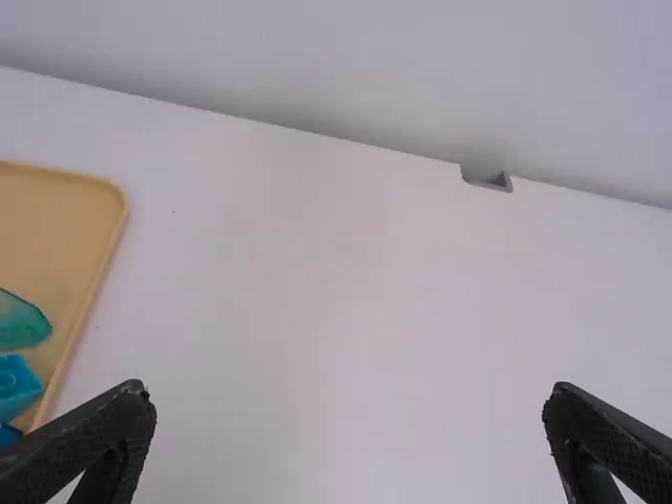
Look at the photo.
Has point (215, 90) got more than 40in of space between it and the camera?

no

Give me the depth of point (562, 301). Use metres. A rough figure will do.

0.41m

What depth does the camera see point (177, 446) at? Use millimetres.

259mm

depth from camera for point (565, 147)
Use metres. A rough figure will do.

0.50m

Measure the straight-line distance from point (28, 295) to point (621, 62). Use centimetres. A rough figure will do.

57cm

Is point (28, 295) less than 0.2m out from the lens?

no

